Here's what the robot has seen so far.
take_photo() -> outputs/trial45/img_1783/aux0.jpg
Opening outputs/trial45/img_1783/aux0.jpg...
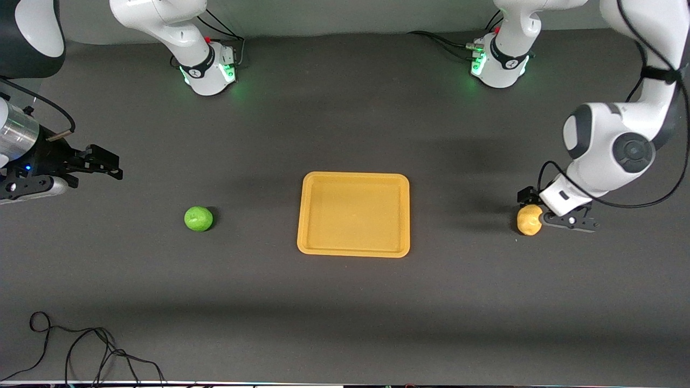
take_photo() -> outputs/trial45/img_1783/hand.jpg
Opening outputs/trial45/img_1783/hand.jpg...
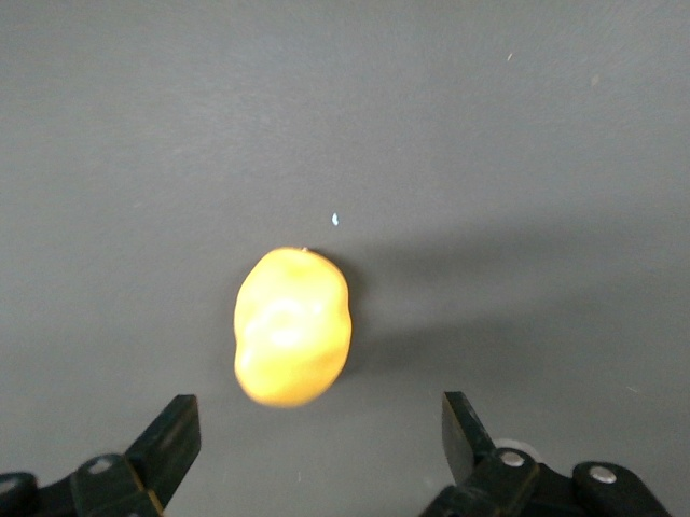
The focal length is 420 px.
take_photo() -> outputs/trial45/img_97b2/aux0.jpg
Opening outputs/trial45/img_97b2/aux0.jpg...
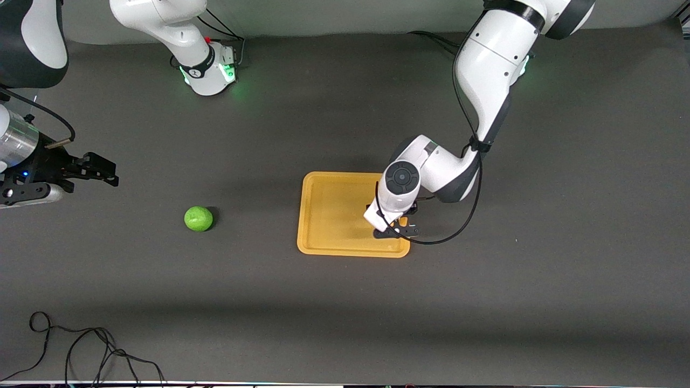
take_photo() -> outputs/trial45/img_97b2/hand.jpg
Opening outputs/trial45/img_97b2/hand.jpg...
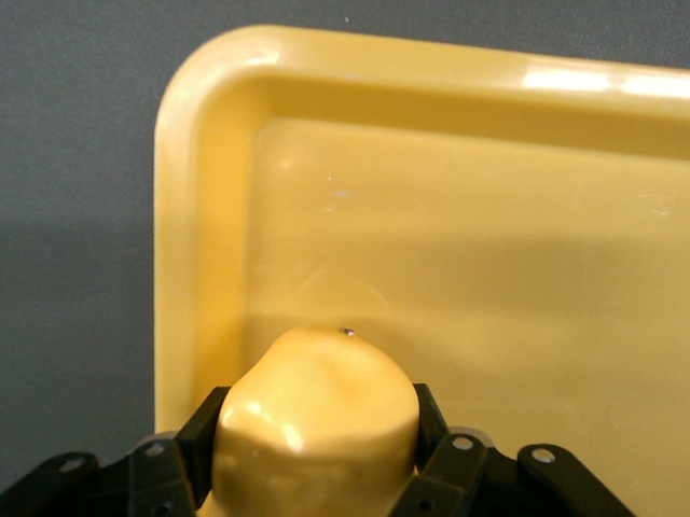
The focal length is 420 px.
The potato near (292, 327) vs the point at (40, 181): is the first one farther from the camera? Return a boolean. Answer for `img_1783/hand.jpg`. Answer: False
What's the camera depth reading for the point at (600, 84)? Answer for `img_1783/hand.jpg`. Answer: The point at (600, 84) sits about 9.9 inches away.
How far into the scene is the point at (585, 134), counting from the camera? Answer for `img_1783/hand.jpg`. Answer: About 10.1 inches from the camera.
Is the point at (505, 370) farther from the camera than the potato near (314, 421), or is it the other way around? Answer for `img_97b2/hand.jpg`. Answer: The point at (505, 370) sits farther back.
